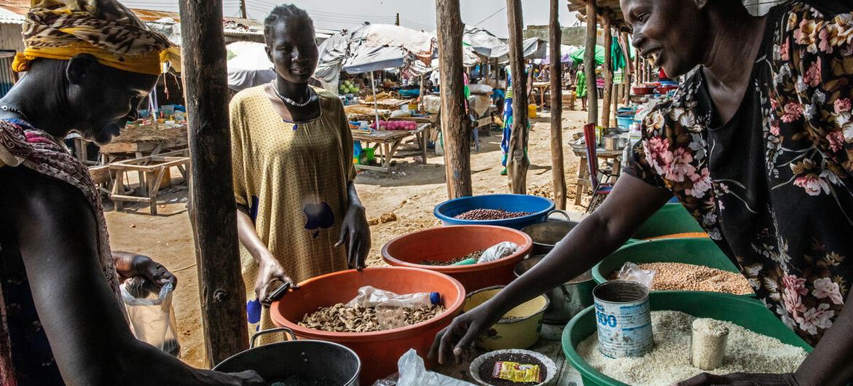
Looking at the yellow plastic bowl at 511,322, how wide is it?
About 0.7 ft.

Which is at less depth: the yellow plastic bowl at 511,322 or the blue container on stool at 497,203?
The closer one is the yellow plastic bowl.

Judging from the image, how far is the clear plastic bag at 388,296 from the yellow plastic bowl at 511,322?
roughly 1.2 ft

